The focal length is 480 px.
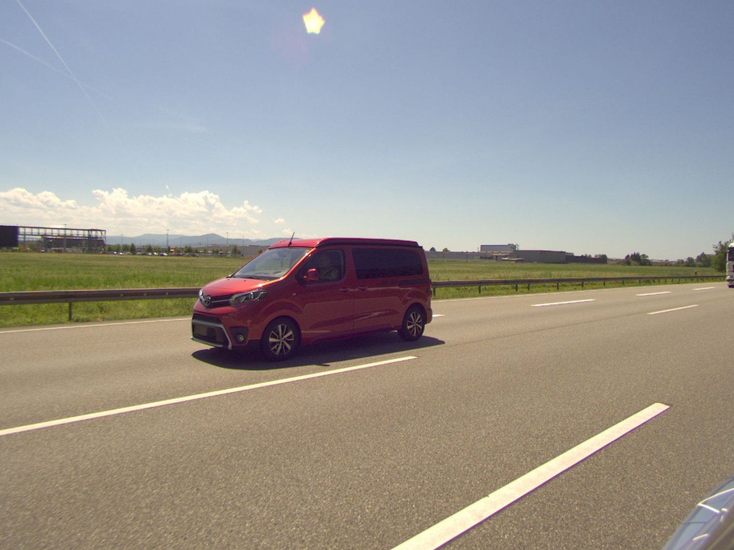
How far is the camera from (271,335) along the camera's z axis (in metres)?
7.41

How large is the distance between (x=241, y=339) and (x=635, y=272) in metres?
50.0

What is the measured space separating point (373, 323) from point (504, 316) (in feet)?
21.7

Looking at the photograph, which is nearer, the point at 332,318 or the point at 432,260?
the point at 332,318

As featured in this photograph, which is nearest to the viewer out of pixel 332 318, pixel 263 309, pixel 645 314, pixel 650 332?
pixel 263 309

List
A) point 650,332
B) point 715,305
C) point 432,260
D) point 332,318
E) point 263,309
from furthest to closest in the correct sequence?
1. point 715,305
2. point 650,332
3. point 432,260
4. point 332,318
5. point 263,309

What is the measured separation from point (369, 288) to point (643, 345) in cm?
523

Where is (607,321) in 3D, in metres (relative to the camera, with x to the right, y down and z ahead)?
(6.33, 1.17, 13.43)

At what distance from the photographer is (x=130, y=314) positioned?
13.2m

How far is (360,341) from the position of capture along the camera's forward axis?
9.36 metres

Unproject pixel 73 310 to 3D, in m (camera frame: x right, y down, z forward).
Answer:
(-9.04, 1.04, 14.25)

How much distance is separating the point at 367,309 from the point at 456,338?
221 cm

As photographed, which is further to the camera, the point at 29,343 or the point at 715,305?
the point at 715,305

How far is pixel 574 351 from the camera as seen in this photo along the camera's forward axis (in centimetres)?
866

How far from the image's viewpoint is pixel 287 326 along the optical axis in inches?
296

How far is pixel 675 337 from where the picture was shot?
34.9 feet

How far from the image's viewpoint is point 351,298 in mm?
8469

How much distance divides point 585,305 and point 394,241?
466 inches

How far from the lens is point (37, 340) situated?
29.0 ft

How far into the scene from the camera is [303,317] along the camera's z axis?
25.4 ft

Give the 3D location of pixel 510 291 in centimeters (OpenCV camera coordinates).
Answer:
(776, 86, 2728)

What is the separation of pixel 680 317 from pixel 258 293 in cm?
1283

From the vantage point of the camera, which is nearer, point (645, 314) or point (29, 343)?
point (29, 343)
